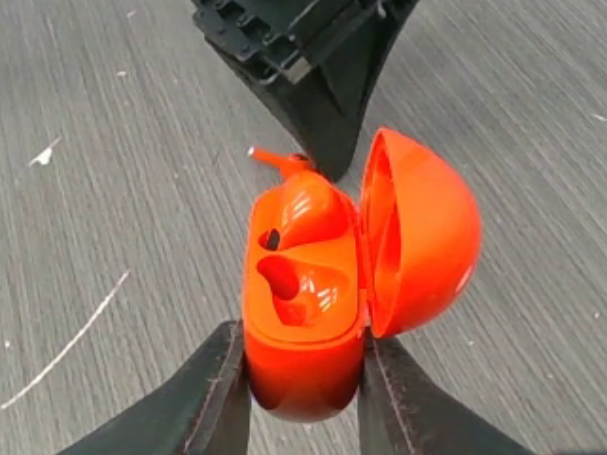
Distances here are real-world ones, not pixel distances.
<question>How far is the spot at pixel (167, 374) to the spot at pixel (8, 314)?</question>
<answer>Close to 83 mm.</answer>
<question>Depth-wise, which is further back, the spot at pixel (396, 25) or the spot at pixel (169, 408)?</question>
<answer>The spot at pixel (396, 25) is the more distant one.</answer>
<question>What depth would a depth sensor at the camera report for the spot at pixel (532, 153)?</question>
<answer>Estimated at 355 mm.</answer>
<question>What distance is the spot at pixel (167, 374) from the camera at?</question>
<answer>303 mm from the camera.</answer>
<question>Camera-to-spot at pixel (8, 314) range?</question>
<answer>Roughly 330 mm.</answer>
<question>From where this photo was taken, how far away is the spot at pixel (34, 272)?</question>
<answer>The spot at pixel (34, 272) sits about 344 mm away.</answer>
